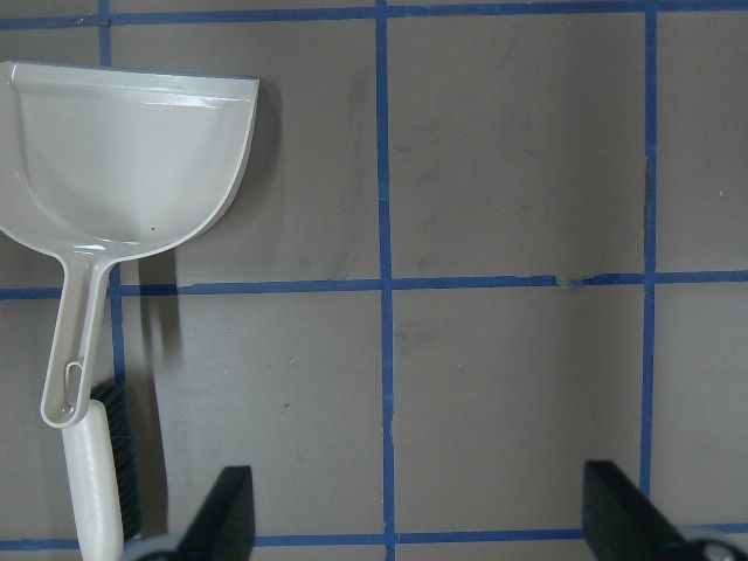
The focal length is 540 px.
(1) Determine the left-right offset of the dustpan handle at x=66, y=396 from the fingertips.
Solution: left by 24.9 centimetres
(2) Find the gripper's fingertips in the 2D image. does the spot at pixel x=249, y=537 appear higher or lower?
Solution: lower
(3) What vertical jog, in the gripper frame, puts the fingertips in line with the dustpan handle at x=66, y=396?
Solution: down by 5.3 centimetres
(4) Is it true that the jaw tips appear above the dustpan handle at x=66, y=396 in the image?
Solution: no
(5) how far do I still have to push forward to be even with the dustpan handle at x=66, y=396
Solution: approximately 24.7 centimetres
